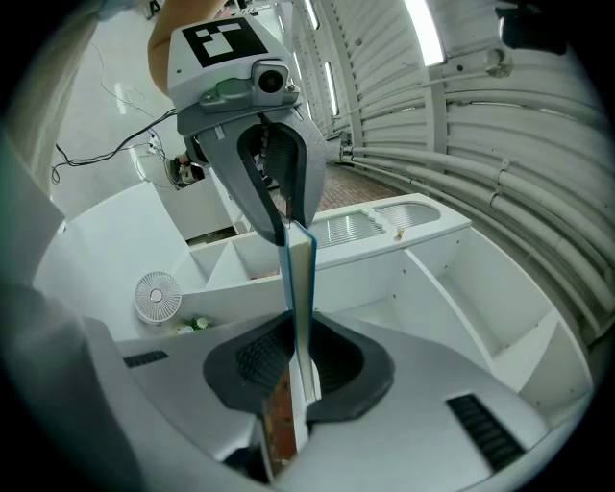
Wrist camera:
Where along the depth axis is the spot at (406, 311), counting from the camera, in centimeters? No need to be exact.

36 cm, roughly.

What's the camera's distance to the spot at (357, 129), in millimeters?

The camera is 2378 mm from the spot at (357, 129).

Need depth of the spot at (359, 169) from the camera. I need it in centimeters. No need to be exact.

Close to 263 cm.

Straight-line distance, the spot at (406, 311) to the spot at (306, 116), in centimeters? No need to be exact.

Best guess: 51 cm.

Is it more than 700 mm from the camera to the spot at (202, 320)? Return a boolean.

False

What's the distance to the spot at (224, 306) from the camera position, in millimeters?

408 mm or so.

